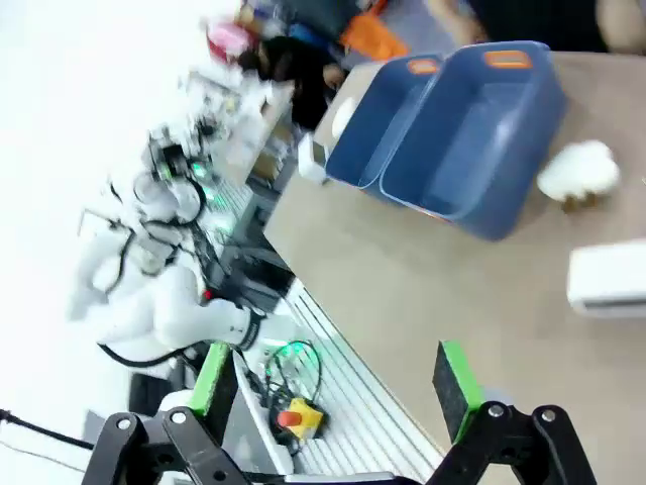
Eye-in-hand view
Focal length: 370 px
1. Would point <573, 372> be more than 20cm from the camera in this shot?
Yes
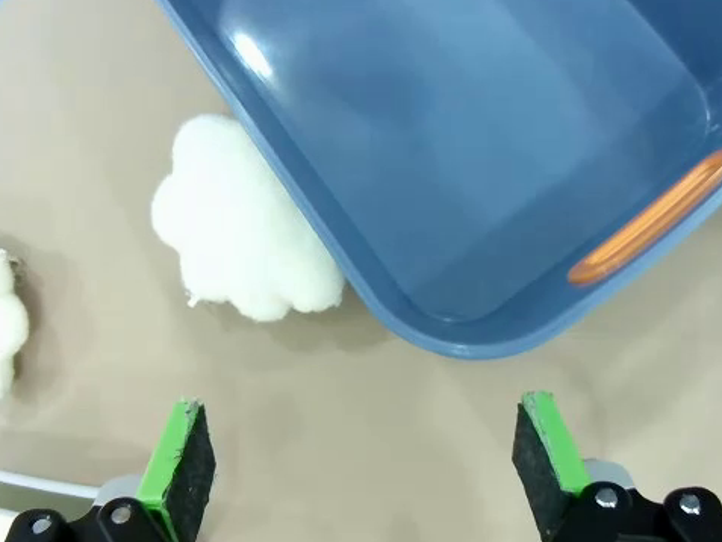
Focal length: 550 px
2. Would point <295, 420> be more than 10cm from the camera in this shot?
Yes
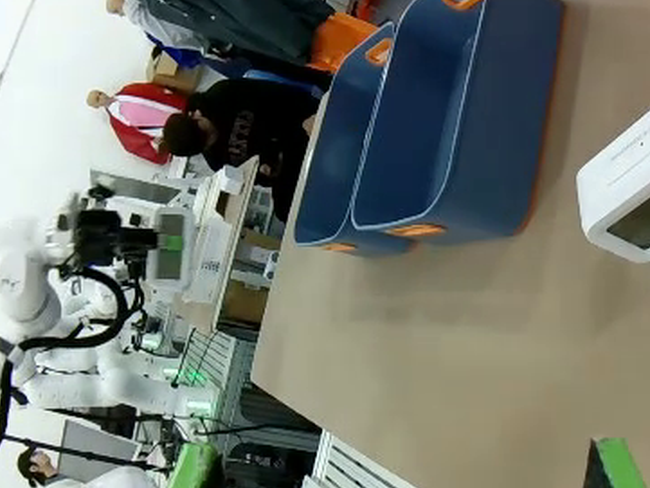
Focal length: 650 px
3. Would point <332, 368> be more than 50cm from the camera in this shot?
Yes
